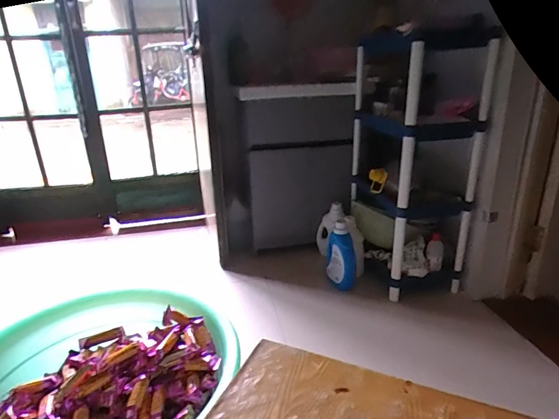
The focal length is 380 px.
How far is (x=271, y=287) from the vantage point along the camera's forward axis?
5.526 ft

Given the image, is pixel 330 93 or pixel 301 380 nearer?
pixel 301 380

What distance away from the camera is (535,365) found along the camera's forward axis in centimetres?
117.2

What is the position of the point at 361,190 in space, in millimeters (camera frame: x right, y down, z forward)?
(384, -90, 1791)

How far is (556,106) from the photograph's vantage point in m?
1.26

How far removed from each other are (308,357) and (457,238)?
1149 millimetres

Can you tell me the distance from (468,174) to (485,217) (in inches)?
7.07

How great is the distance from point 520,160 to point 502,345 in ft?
2.08

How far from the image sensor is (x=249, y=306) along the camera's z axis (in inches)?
64.35

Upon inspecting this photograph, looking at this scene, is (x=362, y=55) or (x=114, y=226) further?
(x=114, y=226)

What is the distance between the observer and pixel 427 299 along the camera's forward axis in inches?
58.81

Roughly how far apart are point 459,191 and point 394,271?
15.16 inches

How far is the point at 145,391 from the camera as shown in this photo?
0.68 m

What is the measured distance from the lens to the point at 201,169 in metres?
2.27

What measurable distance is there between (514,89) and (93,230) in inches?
91.21

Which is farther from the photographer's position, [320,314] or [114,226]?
[114,226]

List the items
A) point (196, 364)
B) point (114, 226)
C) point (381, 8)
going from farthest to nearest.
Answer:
point (114, 226) > point (381, 8) > point (196, 364)

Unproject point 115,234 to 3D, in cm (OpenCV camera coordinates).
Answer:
(-100.3, 15.4, 235.4)

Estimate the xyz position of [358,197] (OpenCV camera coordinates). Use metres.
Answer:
(0.374, -0.056, 1.809)

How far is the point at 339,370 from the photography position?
522mm

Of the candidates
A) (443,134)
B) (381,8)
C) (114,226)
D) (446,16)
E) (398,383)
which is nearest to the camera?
(398,383)

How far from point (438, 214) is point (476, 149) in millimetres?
287

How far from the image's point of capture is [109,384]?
0.67 meters
